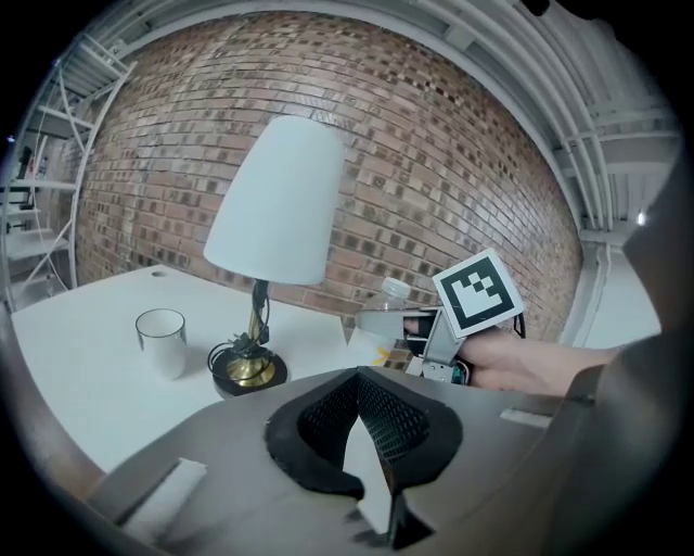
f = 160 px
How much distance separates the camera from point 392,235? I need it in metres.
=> 0.600 metres
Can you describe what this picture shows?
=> A fisheye view over a dark gripper shows a white table with a lamp, a cup and a clear bottle, while a hand at the right is near a device with a black-and-white square marker, all in front of a brick wall.
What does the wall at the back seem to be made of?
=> It seems to be made of brick.
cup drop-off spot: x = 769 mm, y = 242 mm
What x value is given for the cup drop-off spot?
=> 769 mm
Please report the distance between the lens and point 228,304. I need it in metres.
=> 0.432 metres
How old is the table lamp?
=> I can't tell the lamp's age from a photo.
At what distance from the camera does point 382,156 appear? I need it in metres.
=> 0.524 metres
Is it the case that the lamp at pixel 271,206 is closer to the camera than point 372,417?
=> no
